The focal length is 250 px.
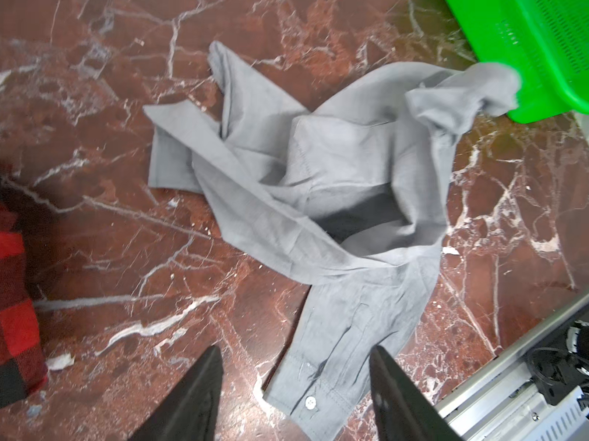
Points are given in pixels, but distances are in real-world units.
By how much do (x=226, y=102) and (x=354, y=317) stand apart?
0.30m

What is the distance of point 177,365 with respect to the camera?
26.6 cm

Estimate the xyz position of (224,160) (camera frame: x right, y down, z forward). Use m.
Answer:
(-0.066, -0.053, 0.233)

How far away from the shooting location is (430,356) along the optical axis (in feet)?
1.08

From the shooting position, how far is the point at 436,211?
242 mm

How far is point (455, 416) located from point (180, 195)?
0.44 metres

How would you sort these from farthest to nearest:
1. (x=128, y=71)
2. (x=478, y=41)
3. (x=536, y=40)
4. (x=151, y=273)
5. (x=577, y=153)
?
1. (x=577, y=153)
2. (x=478, y=41)
3. (x=536, y=40)
4. (x=128, y=71)
5. (x=151, y=273)

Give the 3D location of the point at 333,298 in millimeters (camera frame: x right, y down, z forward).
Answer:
(49, 93, 313)

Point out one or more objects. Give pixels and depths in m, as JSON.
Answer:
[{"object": "cuff button", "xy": [310, 401], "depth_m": 0.284}]

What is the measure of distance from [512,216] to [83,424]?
2.012 ft

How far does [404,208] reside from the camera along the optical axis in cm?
25.8

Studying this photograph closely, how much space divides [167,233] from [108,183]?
0.274 feet

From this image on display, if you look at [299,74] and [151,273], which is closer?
[151,273]

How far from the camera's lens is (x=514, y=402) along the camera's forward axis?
340 millimetres

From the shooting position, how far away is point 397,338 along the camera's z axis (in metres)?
0.32

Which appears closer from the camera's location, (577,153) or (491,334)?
(491,334)

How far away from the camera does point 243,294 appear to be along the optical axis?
29.2 cm

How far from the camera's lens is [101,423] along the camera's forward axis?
9.61 inches
